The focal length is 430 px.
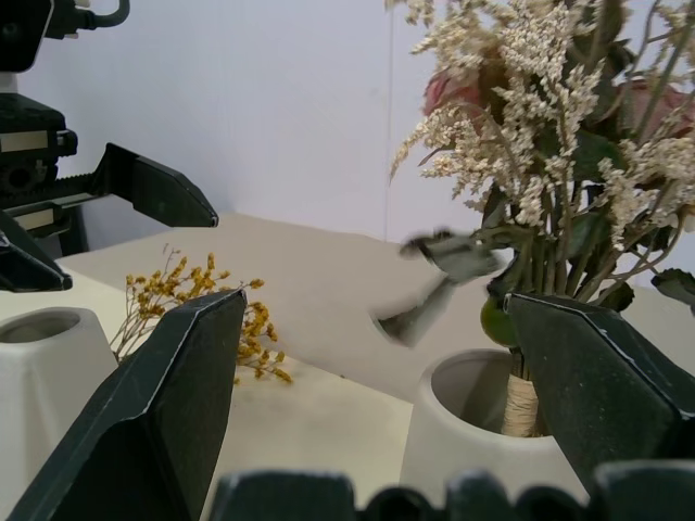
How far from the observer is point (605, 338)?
0.071 metres

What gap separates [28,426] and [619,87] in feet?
0.808

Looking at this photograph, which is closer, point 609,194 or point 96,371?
point 609,194

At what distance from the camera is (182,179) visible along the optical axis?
0.199 meters

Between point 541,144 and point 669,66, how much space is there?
0.130ft

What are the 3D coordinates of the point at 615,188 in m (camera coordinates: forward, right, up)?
(0.135, 0.086, 0.022)

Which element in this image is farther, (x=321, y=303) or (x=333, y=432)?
(x=321, y=303)

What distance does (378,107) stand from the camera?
2.376 ft

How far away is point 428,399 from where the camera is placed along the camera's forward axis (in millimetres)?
155

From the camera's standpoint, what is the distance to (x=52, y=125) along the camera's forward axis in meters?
0.185

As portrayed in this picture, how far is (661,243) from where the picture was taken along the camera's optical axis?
150 millimetres

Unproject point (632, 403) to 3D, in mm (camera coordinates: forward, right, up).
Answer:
(64, 44, -22)

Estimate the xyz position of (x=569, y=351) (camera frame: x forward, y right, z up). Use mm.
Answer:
(79, 42, -17)

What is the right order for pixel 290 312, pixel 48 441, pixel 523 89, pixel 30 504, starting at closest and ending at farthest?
pixel 30 504
pixel 523 89
pixel 48 441
pixel 290 312

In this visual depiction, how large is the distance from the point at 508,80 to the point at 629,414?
0.106 m

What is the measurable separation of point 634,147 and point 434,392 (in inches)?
4.41

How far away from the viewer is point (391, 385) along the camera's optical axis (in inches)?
15.09

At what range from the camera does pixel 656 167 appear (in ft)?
0.438

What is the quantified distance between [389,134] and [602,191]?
2.016 feet

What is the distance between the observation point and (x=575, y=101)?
127 mm

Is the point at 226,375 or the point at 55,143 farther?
the point at 55,143

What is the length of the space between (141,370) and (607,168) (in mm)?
140

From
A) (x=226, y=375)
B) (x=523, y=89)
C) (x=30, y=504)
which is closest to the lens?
(x=30, y=504)
